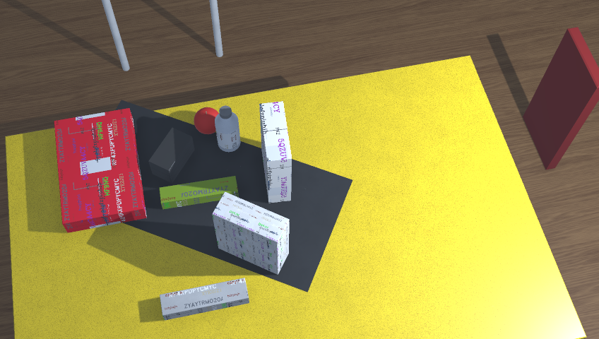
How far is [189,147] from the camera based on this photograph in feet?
6.218

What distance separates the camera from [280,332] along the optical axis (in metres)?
1.710

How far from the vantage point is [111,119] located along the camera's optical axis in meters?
1.912

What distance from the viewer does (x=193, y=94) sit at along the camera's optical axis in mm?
3008

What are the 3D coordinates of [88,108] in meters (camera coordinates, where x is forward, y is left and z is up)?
(2.968, 0.824, 0.239)

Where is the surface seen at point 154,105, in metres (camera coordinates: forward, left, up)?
(2.980, 0.569, 0.251)

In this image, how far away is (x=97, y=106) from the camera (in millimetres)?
2974

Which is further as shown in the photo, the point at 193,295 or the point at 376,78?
the point at 376,78

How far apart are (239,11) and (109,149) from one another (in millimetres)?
1499

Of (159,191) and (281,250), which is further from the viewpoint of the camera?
(159,191)

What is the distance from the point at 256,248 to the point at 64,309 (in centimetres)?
46.0

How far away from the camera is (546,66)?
10.201 ft

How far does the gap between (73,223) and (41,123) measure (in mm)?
1278

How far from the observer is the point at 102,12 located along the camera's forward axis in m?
3.203

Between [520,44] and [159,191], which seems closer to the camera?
[159,191]

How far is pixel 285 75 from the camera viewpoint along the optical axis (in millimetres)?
3063

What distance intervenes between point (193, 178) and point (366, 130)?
464mm
